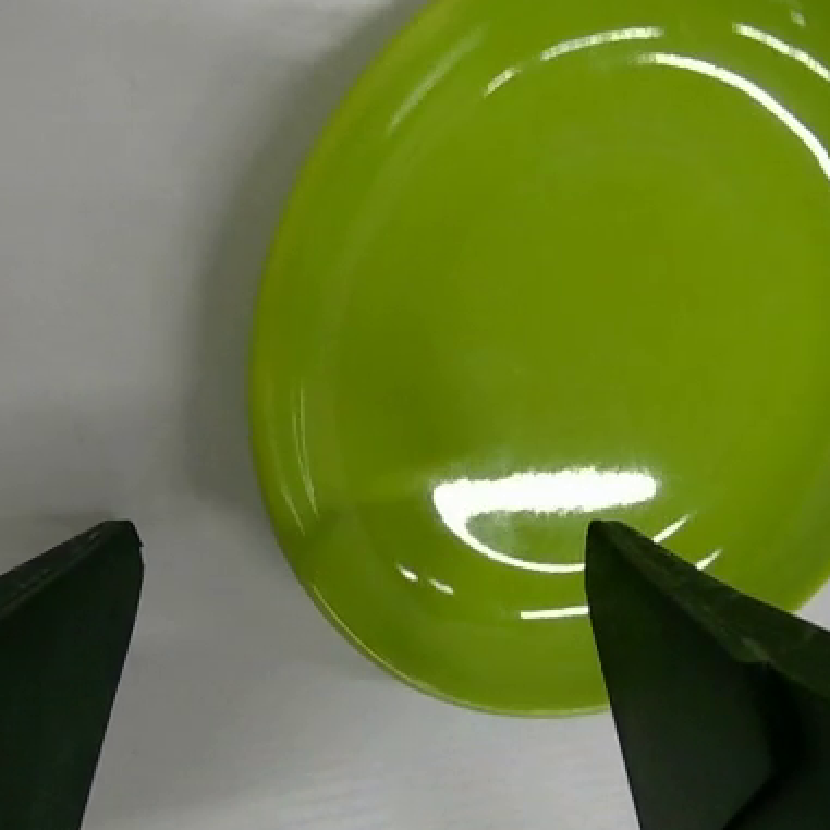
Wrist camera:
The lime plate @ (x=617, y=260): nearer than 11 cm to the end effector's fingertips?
yes
